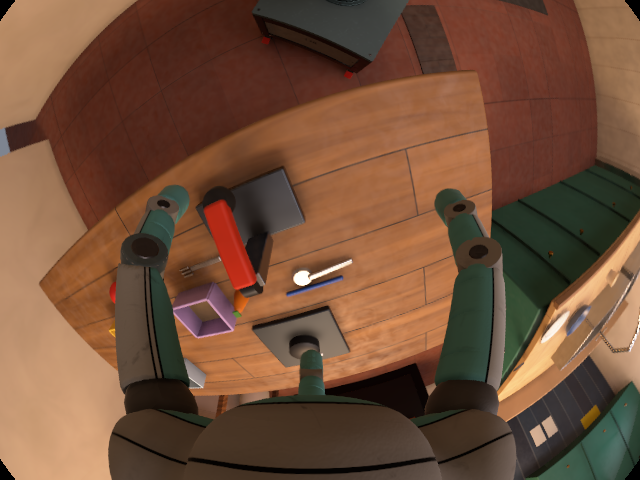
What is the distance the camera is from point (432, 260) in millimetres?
434

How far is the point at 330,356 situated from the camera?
538mm

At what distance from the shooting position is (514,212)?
3.645ft

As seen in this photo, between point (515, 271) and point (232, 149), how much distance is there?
116.8cm

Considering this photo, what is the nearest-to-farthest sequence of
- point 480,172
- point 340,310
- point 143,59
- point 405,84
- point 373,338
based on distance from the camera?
point 405,84 → point 480,172 → point 340,310 → point 373,338 → point 143,59

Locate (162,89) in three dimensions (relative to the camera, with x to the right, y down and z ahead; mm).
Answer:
(-780, -745, 801)

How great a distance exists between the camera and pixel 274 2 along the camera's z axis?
0.484 meters

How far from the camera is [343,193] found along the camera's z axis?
35.4cm

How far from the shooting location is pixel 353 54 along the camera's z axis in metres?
0.627

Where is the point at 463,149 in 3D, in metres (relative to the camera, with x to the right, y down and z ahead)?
(0.245, -0.155, 0.327)

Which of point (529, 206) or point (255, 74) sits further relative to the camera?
point (529, 206)

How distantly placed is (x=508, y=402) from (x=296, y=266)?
198.4 cm

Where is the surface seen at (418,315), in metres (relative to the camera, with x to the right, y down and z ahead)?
(0.239, 0.184, 0.514)

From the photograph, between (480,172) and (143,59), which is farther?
(143,59)

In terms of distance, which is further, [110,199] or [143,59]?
[110,199]

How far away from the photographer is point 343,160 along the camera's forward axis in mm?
329

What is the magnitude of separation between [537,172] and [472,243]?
1.949 m

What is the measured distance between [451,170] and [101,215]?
1.824m

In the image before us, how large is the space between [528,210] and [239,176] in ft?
5.355

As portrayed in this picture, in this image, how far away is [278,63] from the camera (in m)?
0.829

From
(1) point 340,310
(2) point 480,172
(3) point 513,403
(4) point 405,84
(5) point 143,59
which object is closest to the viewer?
(4) point 405,84

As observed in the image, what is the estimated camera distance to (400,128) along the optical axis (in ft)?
1.012

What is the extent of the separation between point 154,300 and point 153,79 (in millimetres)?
1334
